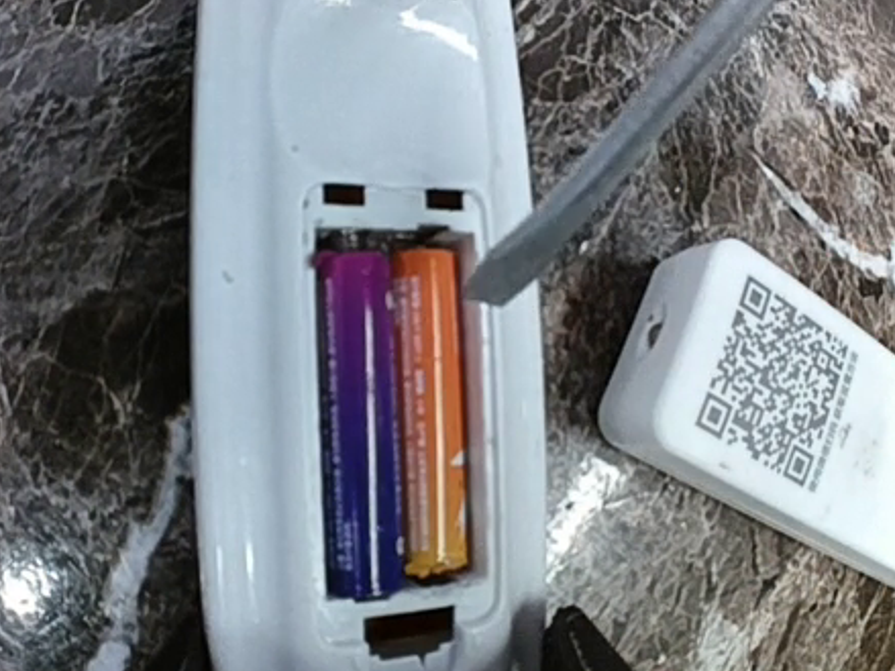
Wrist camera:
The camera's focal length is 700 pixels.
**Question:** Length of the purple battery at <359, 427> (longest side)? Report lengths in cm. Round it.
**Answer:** 4 cm

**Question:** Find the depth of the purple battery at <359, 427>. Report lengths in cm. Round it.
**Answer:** 8 cm

